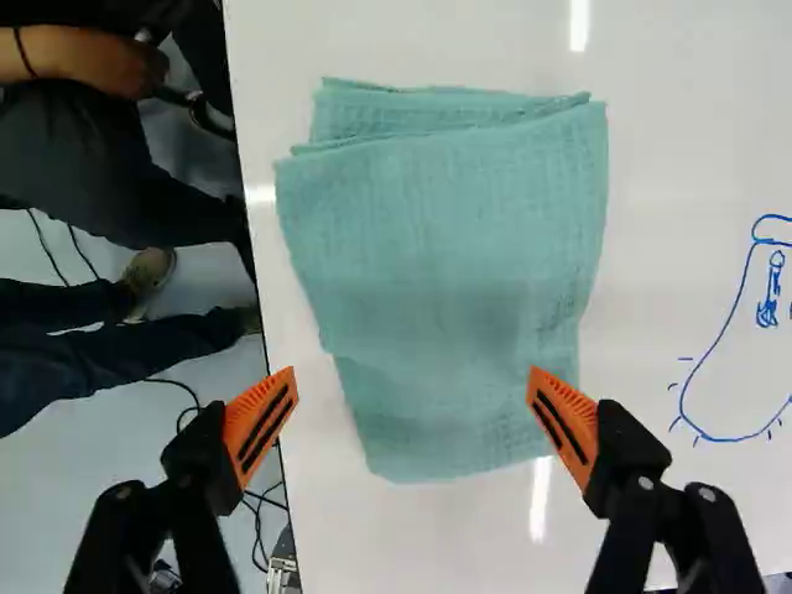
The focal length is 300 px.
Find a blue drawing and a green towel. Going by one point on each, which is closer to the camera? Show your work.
Blue drawing: pixel (735, 390), depth ≈ 21.0 cm
Green towel: pixel (441, 209), depth ≈ 17.1 cm
Comparison: 17.1 < 21.0
Closer: green towel
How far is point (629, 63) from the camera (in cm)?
16.9
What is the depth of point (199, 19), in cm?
38.1
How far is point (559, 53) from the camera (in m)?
0.168
